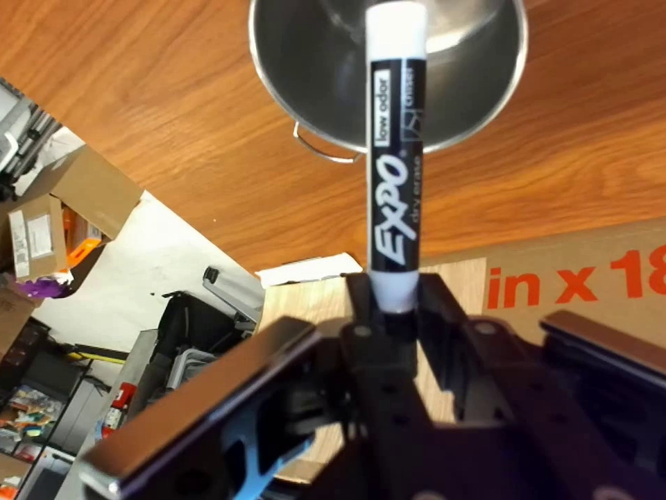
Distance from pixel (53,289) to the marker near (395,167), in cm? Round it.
214cm.
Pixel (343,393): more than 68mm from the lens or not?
Yes.
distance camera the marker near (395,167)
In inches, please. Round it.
6in.
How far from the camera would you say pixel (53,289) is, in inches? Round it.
77in.
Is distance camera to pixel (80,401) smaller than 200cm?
No.
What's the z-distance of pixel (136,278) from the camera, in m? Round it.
2.51m.
